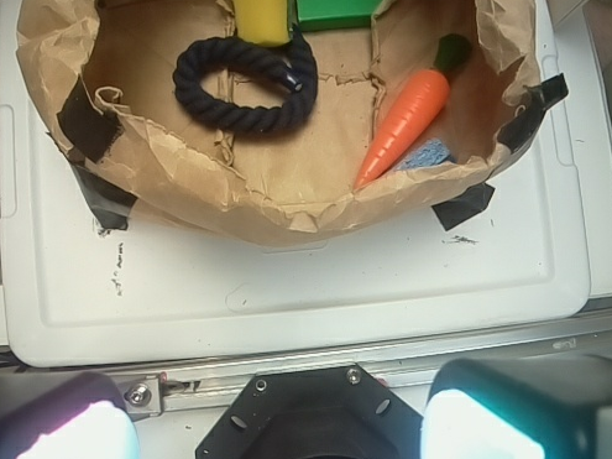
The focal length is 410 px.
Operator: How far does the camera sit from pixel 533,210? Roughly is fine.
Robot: 30 centimetres
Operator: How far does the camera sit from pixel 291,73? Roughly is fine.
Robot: 27 centimetres
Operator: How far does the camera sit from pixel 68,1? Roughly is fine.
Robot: 18 centimetres
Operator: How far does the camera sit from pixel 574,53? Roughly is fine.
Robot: 31 centimetres
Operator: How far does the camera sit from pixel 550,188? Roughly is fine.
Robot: 30 centimetres
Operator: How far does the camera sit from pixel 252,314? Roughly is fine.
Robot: 27 centimetres
